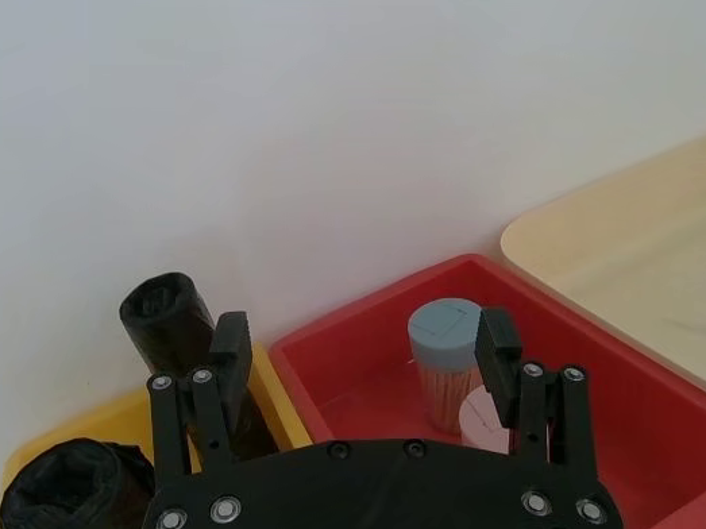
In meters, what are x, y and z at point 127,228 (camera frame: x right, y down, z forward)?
(-0.142, -0.022, 0.332)

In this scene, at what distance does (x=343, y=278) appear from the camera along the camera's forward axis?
0.412 m

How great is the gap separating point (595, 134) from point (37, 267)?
17.50 inches

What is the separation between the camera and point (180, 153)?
0.323 metres

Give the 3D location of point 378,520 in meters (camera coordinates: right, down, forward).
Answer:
(0.005, 0.051, 0.104)

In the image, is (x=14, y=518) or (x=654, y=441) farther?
(x=654, y=441)

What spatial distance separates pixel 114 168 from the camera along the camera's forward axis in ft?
1.024

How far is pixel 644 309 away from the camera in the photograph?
0.453 meters

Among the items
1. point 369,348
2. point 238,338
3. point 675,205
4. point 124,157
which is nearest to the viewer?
point 238,338

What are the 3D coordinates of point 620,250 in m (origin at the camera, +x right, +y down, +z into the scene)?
(0.254, -0.013, 0.505)

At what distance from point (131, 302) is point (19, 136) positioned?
10.8cm

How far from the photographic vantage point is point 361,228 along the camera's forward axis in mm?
396

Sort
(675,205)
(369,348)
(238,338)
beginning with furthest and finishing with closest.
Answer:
(675,205) > (369,348) > (238,338)

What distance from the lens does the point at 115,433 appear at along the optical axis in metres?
0.373

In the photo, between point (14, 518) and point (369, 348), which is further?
point (369, 348)

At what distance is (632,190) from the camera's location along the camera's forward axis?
1.634 ft

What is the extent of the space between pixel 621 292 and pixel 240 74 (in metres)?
0.373

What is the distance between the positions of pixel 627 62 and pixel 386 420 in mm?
357

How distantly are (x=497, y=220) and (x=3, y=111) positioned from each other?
1.168 ft

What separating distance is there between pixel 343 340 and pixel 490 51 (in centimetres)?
24.1

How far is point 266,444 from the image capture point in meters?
0.356

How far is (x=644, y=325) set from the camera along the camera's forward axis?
1.438 feet

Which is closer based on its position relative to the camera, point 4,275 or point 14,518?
point 14,518
